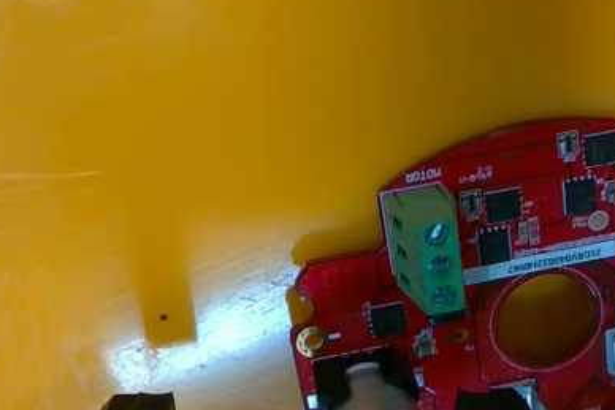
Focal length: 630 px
Let me check the distance from the circuit board seen at <592, 205> to the green block seen at <422, 233>. Report lengths in centimetres. Format: JSON -> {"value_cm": 3.6}
How big is the green block seen at <422, 233> along its longest side, in centimetres? Format: JSON -> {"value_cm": 2.0}
What's the z-distance of the circuit board seen at <592, 205> from the camera, in centimetres? Format: JSON -> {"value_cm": 11.0}
